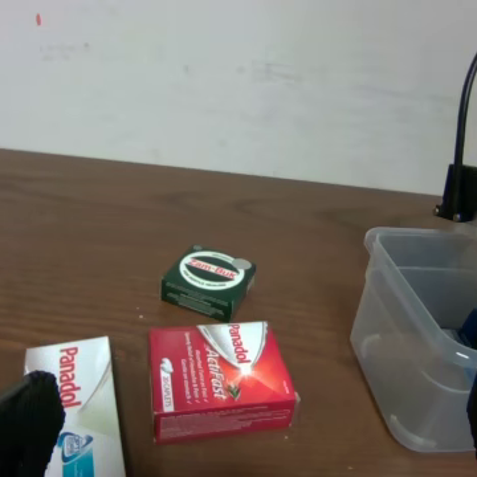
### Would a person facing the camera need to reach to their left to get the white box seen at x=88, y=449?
no

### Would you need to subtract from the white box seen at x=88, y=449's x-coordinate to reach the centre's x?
no

